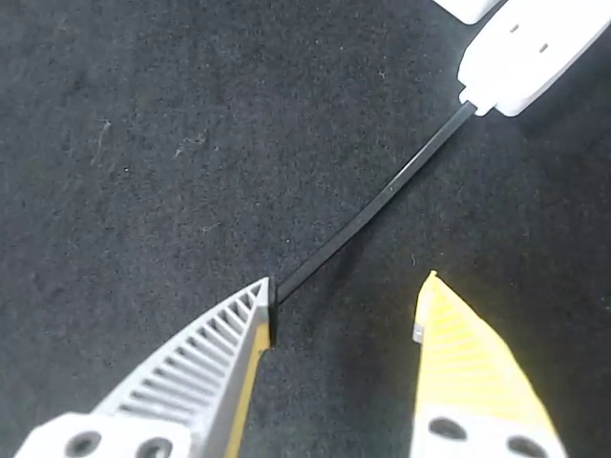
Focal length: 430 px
**For this image, determine the depth of the white socket at 525,52. (in centimeters) Format: JSON**
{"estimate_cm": 14.4}

**Can you measure the white socket at 525,52 to the spot at pixel 195,370? (in centimeters) Format: JSON**
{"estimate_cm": 14.1}

**Tell me the distance from the viewpoint to the spot at pixel 318,343. (in centimeters) Format: JSON**
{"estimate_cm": 15.4}

**How far does the camera sit from the spot at pixel 277,425? (in centimeters) Format: JSON**
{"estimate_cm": 15.0}

